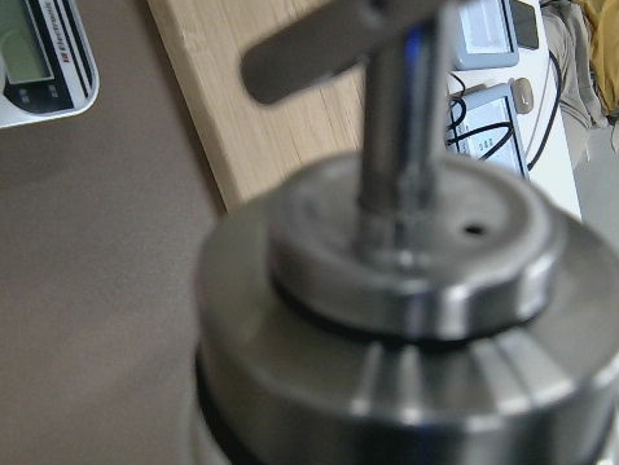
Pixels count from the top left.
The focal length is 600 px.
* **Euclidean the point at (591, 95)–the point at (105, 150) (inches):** 71.7
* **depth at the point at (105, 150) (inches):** 12.6
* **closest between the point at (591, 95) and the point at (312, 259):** point at (312, 259)
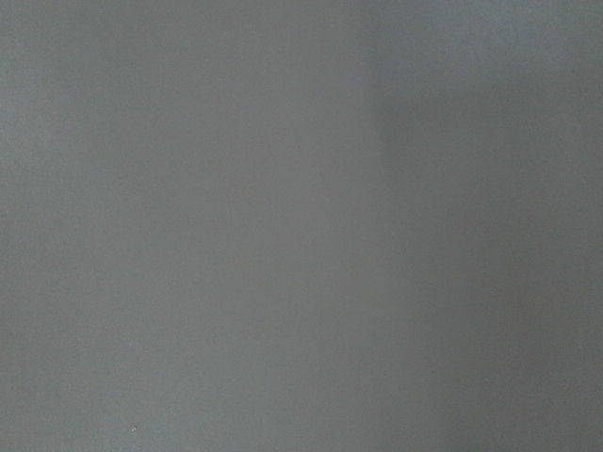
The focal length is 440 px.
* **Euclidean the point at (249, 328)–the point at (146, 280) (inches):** 3.5
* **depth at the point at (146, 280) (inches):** 13.3
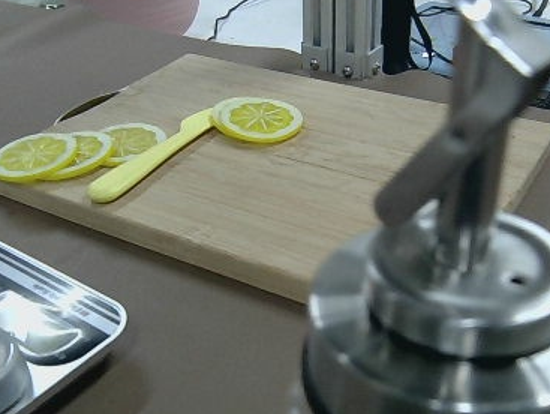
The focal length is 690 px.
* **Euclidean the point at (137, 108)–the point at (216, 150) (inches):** 3.9
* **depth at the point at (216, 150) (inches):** 18.9
